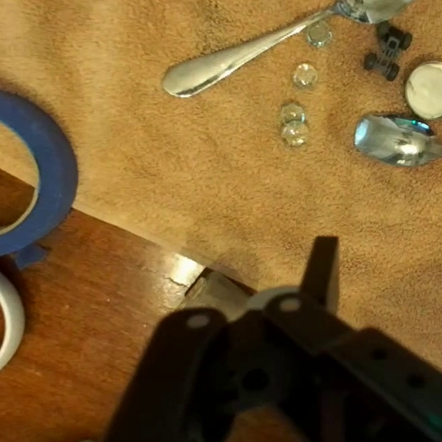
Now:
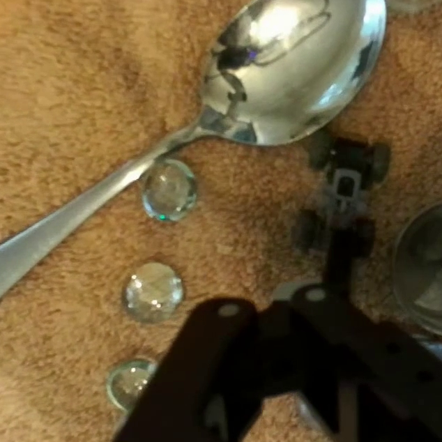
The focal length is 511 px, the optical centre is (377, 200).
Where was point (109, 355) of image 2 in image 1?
[281, 100]
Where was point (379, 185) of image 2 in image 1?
[404, 51]
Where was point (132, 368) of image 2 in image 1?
[291, 107]
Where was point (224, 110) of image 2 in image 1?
[352, 4]
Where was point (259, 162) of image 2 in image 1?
[356, 29]
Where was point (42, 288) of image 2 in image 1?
[258, 65]
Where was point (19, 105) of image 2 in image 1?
out of view
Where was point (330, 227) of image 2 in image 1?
[383, 63]
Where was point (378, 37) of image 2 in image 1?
out of view
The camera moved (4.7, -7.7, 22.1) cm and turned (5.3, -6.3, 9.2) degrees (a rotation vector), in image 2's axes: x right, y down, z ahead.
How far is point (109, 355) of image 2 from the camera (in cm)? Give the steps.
In image 1: (281, 100)
Lens distortion: small
Corrected for the turn = (281, 100) rotated by (-5.3, 6.3, -9.2) degrees = (328, 161)
Parallax in x = 328 - 109 = 219 px
Pixels from centre = 328 - 377 = -49 px
Depth = (focal length * move right - pixels from centre * move ahead) / parallax = (511 * 4.7 - (-49) * 22.1) / 219 = (2401.7 - (-1082.9)) / 219 = 3484.6 / 219 = 15.9 cm
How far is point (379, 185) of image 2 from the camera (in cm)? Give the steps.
In image 1: (404, 51)
Lens distortion: small
Corrected for the turn = (404, 51) rotated by (-5.3, 6.3, -9.2) degrees = (439, 93)
Parallax in y = 93 - 185 = -92 px
Pixels from centre = 93 - 200 = -107 px
Depth = (focal length * move down - pixels from centre * move ahead) / parallax = (511 * (-7.7) - (-107) * 22.1) / (-92) = (-3934.7 - (-2364.7)) / (-92) = -1570 / (-92) = 17.1 cm
